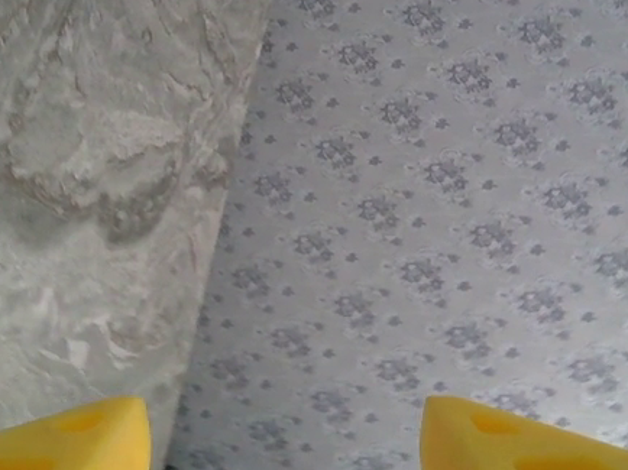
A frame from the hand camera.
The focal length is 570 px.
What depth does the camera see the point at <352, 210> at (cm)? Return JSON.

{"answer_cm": 67.4}

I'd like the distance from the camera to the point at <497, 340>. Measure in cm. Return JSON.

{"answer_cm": 64.4}

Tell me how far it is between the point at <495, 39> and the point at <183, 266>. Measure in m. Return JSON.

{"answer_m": 0.426}

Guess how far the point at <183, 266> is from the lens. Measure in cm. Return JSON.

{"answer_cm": 55.8}

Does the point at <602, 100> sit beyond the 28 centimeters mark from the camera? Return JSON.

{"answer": true}

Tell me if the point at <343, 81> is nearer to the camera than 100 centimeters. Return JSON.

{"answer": true}

